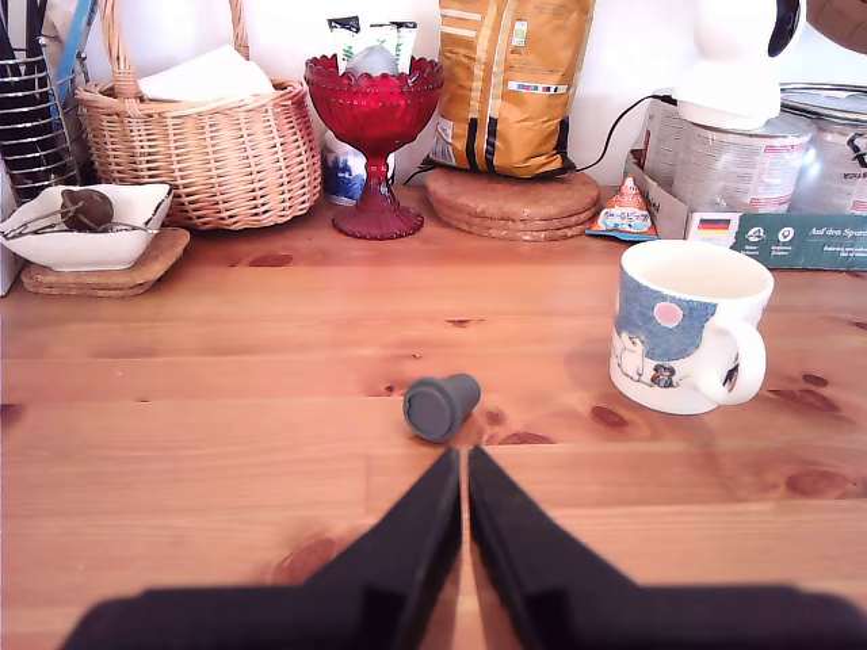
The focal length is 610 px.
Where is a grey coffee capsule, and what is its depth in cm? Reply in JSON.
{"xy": [443, 406], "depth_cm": 33.5}
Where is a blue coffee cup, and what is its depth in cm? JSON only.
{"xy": [684, 325], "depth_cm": 35.0}
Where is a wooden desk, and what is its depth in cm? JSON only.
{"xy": [203, 406], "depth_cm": 37.9}
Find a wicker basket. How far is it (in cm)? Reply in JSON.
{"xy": [203, 157], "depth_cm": 55.4}
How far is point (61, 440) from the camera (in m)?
0.35
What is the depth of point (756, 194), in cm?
54.9
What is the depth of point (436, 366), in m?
0.42
